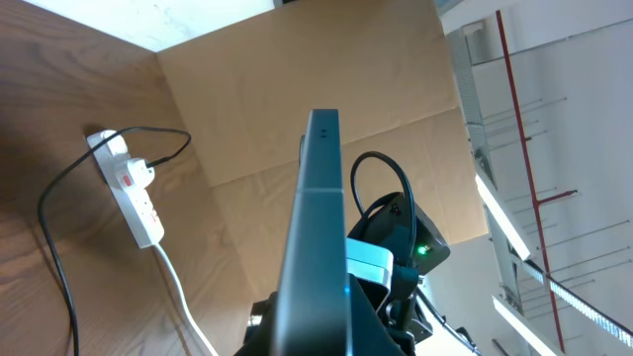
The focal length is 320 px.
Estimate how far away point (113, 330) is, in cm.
43.6
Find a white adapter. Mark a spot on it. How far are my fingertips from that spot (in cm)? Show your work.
Where the fingertips would meet: at (315, 292), depth ≈ 9.5 cm
White adapter: at (129, 174), depth ≈ 50.3 cm
Ahead = object depth - fingertip depth = 50.3 - 9.5 = 40.8 cm
Right of the fingertips ≈ -29.8 cm
Down from the fingertips ≈ -4.0 cm
Straight-line distance = √(ahead² + right² + down²) = √(40.8² + (-29.8)² + (-4.0)²) = 50.7 cm
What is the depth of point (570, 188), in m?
3.17
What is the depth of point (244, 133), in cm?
93.5
